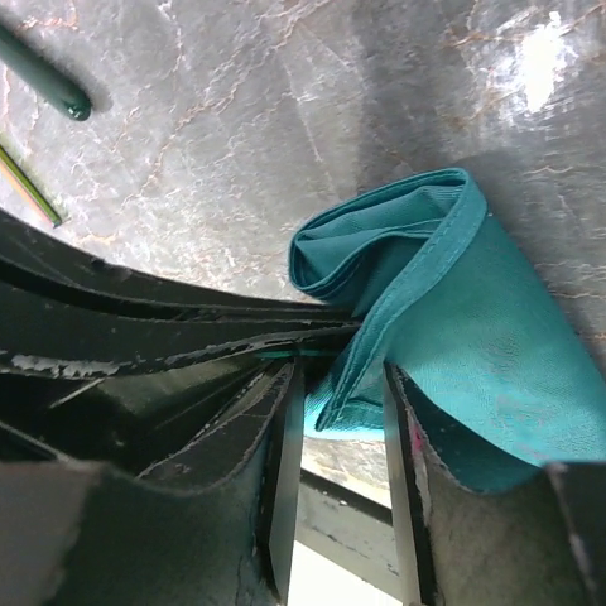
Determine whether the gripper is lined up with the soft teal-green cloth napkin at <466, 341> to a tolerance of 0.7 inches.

No

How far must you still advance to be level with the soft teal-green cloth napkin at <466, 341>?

0.010 metres

